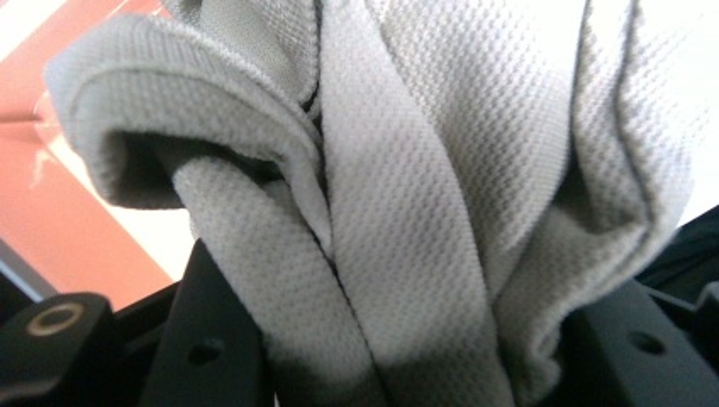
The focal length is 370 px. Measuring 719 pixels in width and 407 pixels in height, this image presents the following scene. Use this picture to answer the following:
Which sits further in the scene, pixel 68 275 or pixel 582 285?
pixel 68 275

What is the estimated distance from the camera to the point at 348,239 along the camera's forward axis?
0.061 meters

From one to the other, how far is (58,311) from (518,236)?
7.8 cm

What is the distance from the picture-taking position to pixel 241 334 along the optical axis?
0.059 metres

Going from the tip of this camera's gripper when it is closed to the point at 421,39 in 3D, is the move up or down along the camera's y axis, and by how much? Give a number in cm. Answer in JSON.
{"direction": "up", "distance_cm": 2.1}

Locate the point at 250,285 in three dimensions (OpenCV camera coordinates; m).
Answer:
(-0.018, 0.014, 0.061)

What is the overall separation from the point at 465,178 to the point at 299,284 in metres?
0.033

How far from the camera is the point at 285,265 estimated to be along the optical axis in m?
0.062

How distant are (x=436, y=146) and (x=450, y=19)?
0.064 feet

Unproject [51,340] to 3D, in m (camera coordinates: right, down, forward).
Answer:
(-0.047, 0.021, 0.056)

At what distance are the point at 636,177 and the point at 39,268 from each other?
0.296 meters

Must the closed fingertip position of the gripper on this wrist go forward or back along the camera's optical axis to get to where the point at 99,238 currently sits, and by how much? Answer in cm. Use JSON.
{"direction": "forward", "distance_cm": 15.4}

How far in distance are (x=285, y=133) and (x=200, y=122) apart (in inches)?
0.52

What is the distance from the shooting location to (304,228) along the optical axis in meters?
0.064

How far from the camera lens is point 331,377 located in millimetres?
61

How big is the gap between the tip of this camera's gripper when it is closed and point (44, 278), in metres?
0.236

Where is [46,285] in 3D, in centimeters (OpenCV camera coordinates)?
(-19.3, 5.1, 22.5)

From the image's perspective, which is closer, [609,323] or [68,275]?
[609,323]

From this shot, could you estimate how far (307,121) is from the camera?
0.062 metres

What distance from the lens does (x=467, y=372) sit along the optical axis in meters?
0.061

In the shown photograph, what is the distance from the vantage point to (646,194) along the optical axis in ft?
0.182

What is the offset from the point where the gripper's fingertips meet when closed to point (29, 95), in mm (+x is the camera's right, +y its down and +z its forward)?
(-221, -66, 132)

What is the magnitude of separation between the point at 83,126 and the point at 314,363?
0.176 ft

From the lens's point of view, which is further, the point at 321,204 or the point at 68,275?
the point at 68,275

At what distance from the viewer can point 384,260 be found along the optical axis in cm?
6.1
